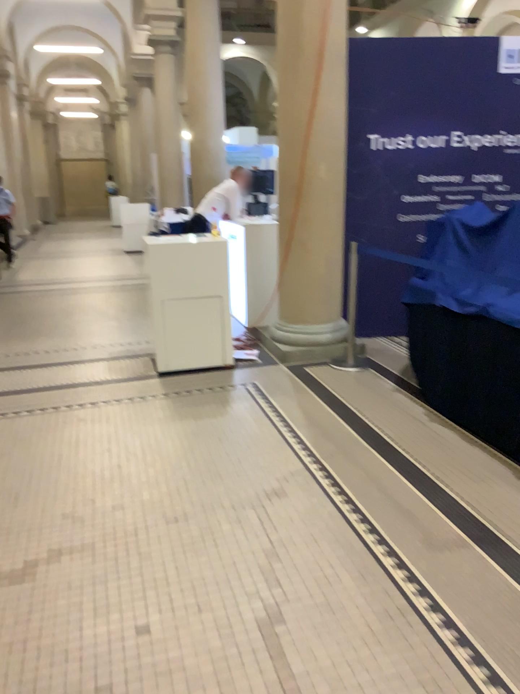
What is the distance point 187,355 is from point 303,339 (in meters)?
0.95

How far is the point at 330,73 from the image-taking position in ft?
13.6

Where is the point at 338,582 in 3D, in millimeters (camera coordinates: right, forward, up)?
(287, 2090, -877)

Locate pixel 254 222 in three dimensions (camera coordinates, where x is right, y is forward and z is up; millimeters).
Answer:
(-36, 4820, 972)

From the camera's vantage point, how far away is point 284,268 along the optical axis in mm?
4715

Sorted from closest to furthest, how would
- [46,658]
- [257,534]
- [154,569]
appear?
[46,658], [154,569], [257,534]

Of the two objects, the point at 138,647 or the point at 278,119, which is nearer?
the point at 138,647

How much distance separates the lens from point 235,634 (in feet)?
6.12

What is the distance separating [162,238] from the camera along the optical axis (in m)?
4.41

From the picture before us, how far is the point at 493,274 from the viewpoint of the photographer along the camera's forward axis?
332cm

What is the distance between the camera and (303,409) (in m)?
3.71

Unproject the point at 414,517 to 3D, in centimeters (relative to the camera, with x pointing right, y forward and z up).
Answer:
(66, 248, -76)

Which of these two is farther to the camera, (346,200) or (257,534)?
(346,200)

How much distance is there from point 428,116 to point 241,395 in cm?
279

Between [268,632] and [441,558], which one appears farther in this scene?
[441,558]

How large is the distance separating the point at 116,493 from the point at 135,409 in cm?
107

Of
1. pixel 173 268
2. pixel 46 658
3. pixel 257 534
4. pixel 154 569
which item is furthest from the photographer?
pixel 173 268

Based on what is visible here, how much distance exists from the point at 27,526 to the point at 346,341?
2.87 metres

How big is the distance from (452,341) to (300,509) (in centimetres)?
144

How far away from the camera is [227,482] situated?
9.23 ft

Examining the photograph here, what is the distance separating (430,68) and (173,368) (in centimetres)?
314

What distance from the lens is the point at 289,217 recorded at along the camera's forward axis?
15.0 feet

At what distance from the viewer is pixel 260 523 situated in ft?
8.14
